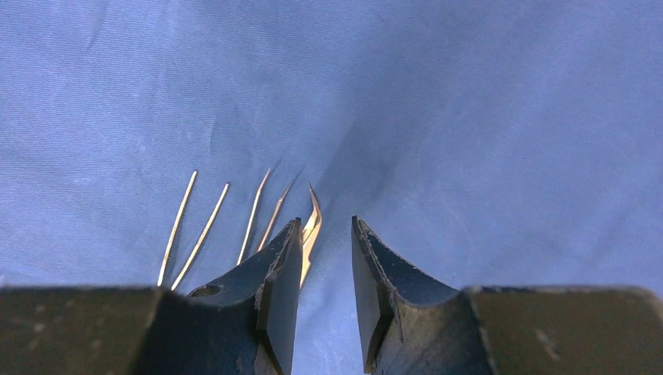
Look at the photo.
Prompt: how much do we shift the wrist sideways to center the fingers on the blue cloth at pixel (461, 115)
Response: About 2.5 inches right.

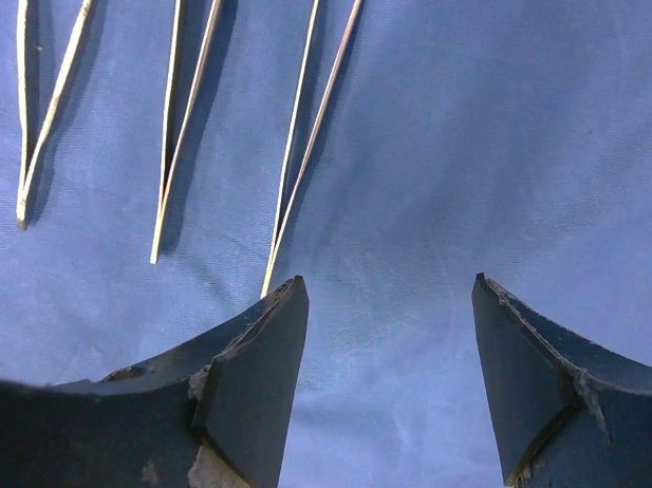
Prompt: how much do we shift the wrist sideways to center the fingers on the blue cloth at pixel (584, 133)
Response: About 2.6 inches right.

